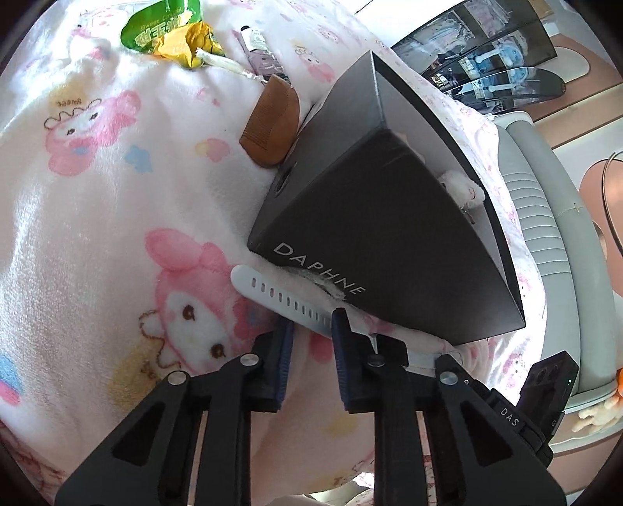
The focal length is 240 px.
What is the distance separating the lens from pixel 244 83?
185 millimetres

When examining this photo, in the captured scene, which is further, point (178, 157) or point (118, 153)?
point (178, 157)

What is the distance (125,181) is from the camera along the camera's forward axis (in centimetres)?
8.9

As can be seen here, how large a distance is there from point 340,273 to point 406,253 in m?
0.05

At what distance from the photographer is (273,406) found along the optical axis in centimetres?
6.6

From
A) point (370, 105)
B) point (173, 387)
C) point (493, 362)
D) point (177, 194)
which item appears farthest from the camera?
point (493, 362)

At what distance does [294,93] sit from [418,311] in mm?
250

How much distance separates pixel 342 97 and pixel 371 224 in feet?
0.34

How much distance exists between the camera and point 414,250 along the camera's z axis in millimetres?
117

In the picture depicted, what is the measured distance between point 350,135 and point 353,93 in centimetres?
6.5

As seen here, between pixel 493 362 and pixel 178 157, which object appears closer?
pixel 178 157

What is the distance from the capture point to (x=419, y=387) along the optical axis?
0.07 meters

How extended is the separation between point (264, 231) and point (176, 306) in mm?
62

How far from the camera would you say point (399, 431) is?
4.6cm

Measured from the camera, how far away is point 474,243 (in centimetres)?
10.2

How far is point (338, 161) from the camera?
3.35 inches

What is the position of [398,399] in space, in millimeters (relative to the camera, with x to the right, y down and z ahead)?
(26, 43, 58)

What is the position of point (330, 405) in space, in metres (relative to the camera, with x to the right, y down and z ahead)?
(0.013, 0.091, 0.123)

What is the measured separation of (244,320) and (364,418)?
0.354ft

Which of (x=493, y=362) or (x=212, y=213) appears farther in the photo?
(x=493, y=362)

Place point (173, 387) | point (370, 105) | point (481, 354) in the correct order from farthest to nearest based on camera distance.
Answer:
point (481, 354) > point (370, 105) > point (173, 387)

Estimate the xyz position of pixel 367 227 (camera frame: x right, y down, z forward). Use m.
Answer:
(0.028, -0.013, 0.110)

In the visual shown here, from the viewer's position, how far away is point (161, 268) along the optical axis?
8.8cm
